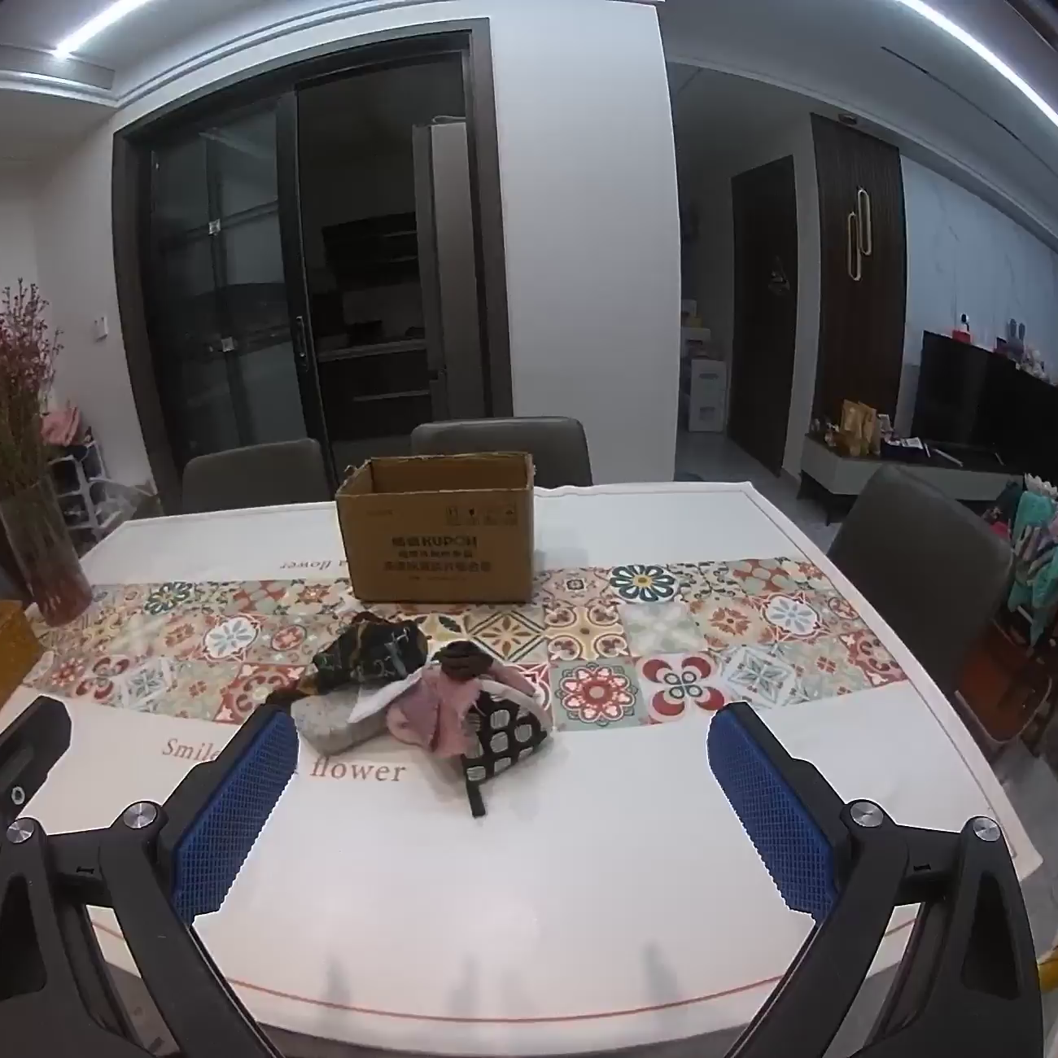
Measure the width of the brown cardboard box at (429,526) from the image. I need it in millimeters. It measures about 231 mm.
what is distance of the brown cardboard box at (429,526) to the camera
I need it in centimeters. Maybe 57.8 cm.
